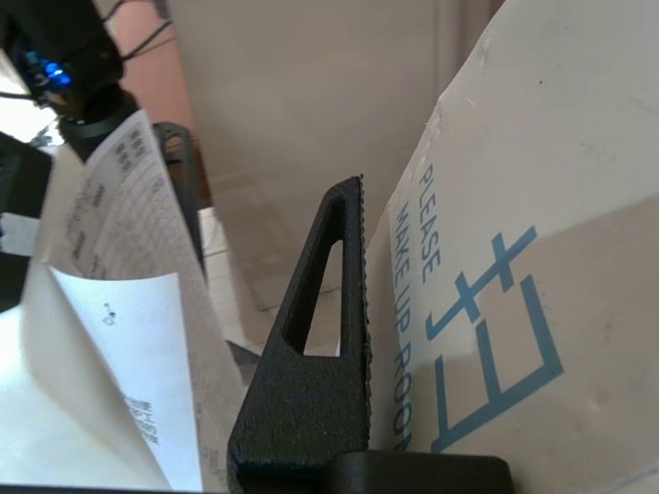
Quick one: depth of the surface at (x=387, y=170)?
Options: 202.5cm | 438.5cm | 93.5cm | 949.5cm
93.5cm

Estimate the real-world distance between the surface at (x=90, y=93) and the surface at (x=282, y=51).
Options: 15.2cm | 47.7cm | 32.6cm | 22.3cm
32.6cm

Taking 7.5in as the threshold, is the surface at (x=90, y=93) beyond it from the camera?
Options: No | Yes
Yes

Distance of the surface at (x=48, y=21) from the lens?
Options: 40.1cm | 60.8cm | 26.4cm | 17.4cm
40.1cm

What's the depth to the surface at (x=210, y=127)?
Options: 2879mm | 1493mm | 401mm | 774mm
774mm

